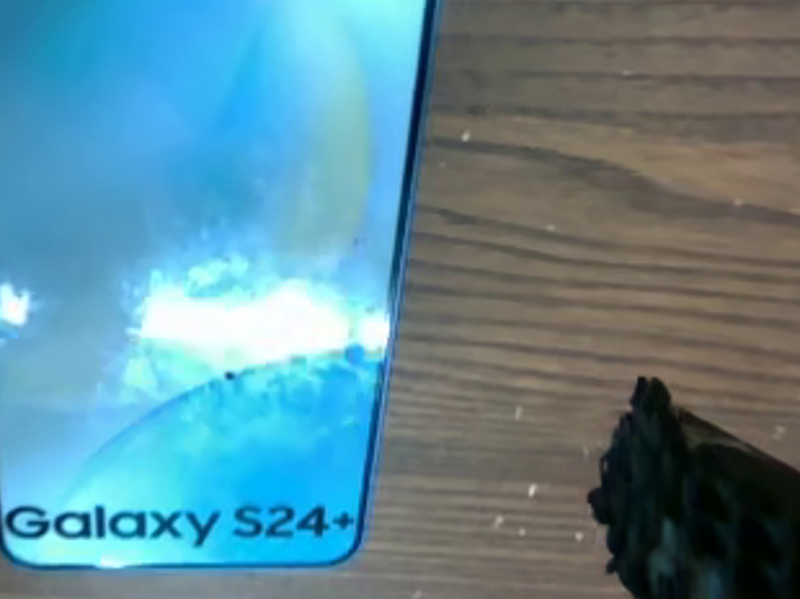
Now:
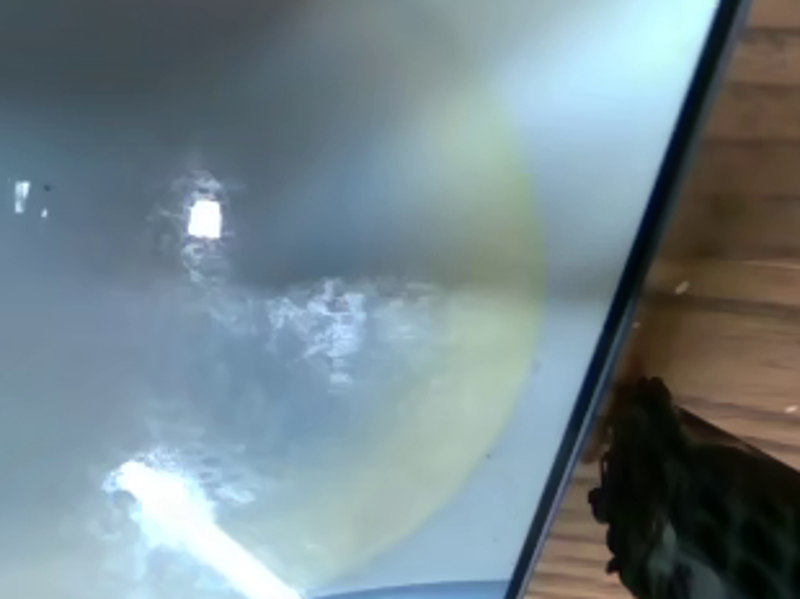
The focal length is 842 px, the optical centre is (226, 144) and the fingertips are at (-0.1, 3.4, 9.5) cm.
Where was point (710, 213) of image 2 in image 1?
[472, 84]
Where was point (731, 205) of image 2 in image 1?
[483, 78]
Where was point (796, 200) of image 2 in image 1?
[519, 74]
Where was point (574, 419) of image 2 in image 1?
[400, 218]
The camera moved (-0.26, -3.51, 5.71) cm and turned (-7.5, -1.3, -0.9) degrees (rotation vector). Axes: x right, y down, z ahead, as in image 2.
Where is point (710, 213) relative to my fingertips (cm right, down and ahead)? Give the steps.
In image 1: (472, 84)
Lens distortion: small
Without the rotation = (472, 84) rotated by (7.5, 1.3, 0.9) degrees = (499, -25)
Disparity in y = -25 - 213 = -238 px
Pixels from centre = -25 - 144 = -169 px
Depth = (focal length * move down - pixels from centre * move ahead) / disparity = (842 * (-3.51) - (-169) * 5.71) / (-238) = (-2955.42 - (-964.99)) / (-238) = -1990.43 / (-238) = 8.4 cm
Right of the camera = (x - centre x) * depth / focal length = (710 - 226) * 8.4 / 842 = 4.8 cm
Down from the camera = (y - centre y) * depth / focal length = (213 - 144) * 8.4 / 842 = 0.7 cm
From the fingertips = (right, down, depth) - fingertips = (4.8, 0.7, 8.4) - (-0.1, 3.4, 9.5) = (4.9, -2.7, -1.1) cm
Would the fingertips close on that exact spot? no
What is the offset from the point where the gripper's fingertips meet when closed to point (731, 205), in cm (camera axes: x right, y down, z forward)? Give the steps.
In image 1: (483, 78)
Lens distortion: small
Without the rotation = (483, 78) rotated by (7.5, 1.3, 0.9) degrees = (511, -31)
Disparity in y = -31 - 205 = -236 px
Pixels from centre = -31 - 144 = -175 px
Depth = (focal length * move down - pixels from centre * move ahead) / disparity = (842 * (-3.51) - (-175) * 5.71) / (-236) = (-2955.42 - (-999.25)) / (-236) = -1956.17 / (-236) = 8.3 cm
Right of the camera = (x - centre x) * depth / focal length = (731 - 226) * 8.3 / 842 = 5.0 cm
Down from the camera = (y - centre y) * depth / focal length = (205 - 144) * 8.3 / 842 = 0.6 cm
From the fingertips = (right, down, depth) - fingertips = (5.0, 0.6, 8.3) - (-0.1, 3.4, 9.5) = (5.1, -2.8, -1.2) cm
Would the fingertips close on that exact spot? no
